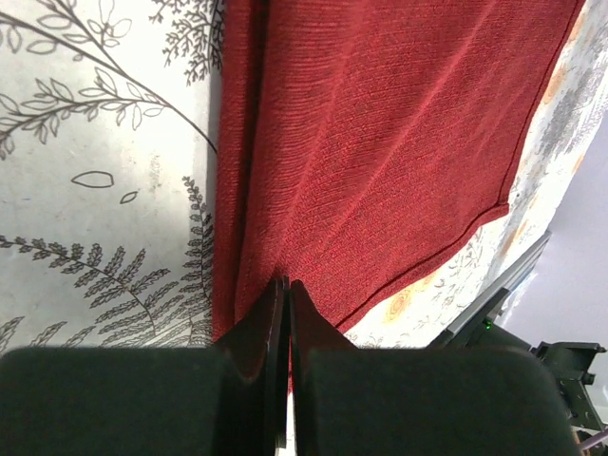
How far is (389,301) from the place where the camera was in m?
0.258

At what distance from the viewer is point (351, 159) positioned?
0.146 m

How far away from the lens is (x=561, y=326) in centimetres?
75.7

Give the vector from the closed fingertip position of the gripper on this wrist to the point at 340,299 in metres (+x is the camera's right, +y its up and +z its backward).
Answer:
(0.024, -0.014, -0.050)

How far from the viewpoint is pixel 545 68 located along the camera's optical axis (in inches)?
10.51

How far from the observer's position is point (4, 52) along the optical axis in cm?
6.4

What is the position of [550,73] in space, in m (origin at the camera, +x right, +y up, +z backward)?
(0.167, 0.104, -0.280)

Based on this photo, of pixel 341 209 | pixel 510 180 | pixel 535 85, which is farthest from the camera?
pixel 510 180

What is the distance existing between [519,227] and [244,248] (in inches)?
17.11

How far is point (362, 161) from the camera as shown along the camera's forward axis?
0.499 ft

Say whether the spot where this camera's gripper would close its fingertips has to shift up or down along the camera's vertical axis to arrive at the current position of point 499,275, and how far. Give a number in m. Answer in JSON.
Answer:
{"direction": "down", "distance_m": 0.041}

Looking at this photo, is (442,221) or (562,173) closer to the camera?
(442,221)

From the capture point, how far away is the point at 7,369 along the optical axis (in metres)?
0.033

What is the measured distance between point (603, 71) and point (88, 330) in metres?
0.518

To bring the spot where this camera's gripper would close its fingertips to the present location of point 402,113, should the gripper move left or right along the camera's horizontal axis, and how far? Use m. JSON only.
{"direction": "right", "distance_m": 0.044}

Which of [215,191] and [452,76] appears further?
[452,76]

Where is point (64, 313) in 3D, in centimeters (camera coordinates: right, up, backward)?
(-5.6, -2.0, -9.3)

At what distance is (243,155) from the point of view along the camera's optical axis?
10.8cm

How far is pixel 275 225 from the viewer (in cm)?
12.2

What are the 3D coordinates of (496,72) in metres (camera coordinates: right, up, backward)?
(0.100, 0.081, -0.216)

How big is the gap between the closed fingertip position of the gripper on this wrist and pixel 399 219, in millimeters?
85

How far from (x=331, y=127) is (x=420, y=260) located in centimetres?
15.7

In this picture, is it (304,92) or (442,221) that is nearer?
(304,92)

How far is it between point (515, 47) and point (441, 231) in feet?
0.363

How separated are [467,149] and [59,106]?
0.710 ft

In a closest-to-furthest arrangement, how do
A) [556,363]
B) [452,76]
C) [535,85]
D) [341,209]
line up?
[341,209], [452,76], [535,85], [556,363]

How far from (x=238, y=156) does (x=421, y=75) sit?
8.6 cm
